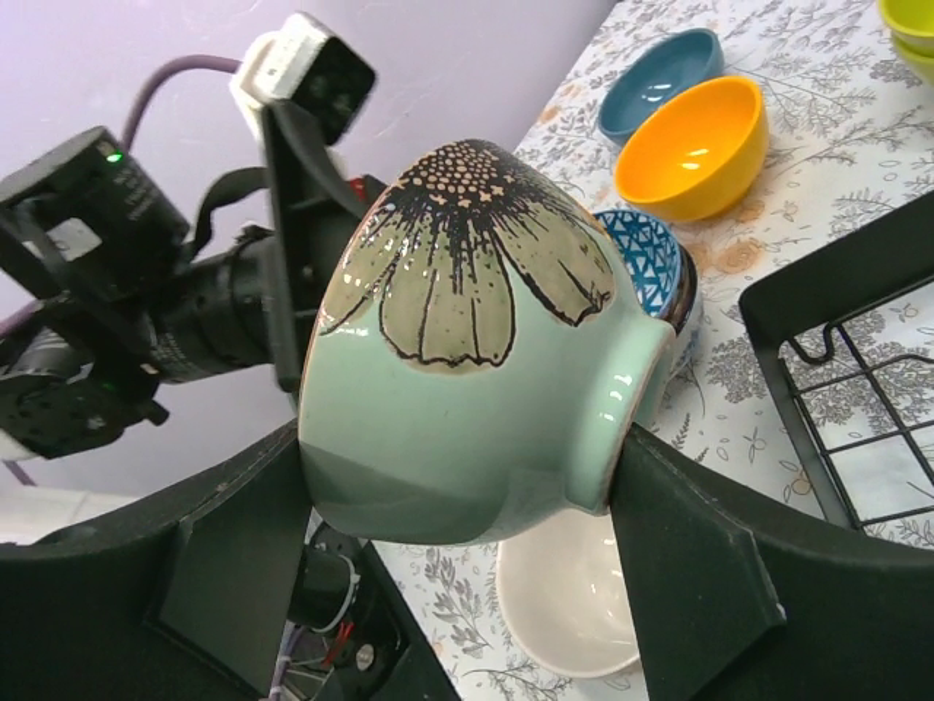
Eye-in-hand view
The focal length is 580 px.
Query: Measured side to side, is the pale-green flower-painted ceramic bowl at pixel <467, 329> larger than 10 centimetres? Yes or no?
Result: No.
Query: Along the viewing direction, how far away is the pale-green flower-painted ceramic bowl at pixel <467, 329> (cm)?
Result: Roughly 11.4 centimetres.
